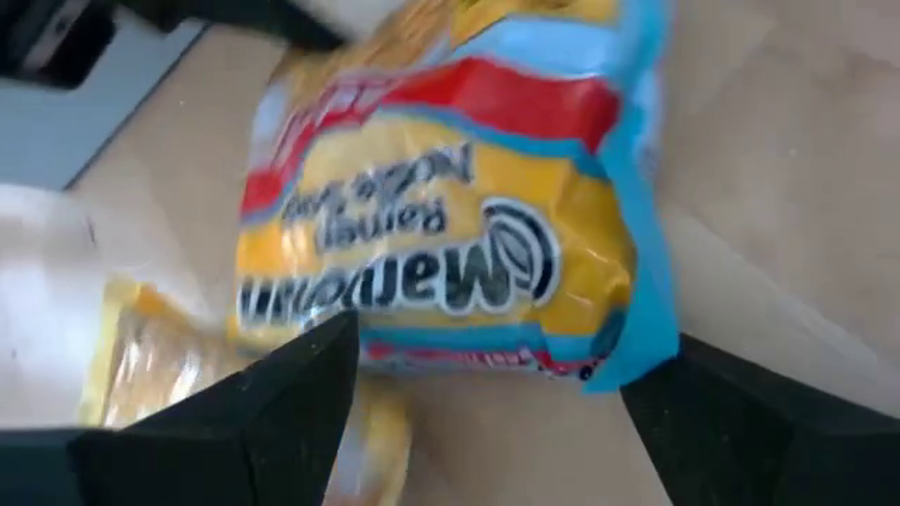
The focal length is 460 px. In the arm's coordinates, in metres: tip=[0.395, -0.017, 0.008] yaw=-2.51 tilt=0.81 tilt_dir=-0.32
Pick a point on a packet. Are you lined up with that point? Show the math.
Packet: pixel (438, 241)
Spot straight below the gripper: (495, 331)
Error right in the picture: about -0.001 m
Error up in the picture: about 0.016 m
Picture right, in the arm's axes = (cos(yaw), sin(yaw)) = (cos(-2.51), sin(-2.51)) = (-0.807, -0.590)
Picture up, in the arm's axes = (-sin(yaw), cos(yaw)) = (0.590, -0.807)
Move = error right * picture right + error up * picture up = -0.001 * (-0.807, -0.590) + 0.016 * (0.590, -0.807) = (0.010, -0.012) m
Goal = tip + move = (0.395, -0.017) + (0.010, -0.012) = (0.405, -0.029) m
Length of the move = sqrt(0.010^2 + (-0.012)^2) = 0.016 m
Lined up (within 0.02 m)? 0.016 < 0.02, so yes
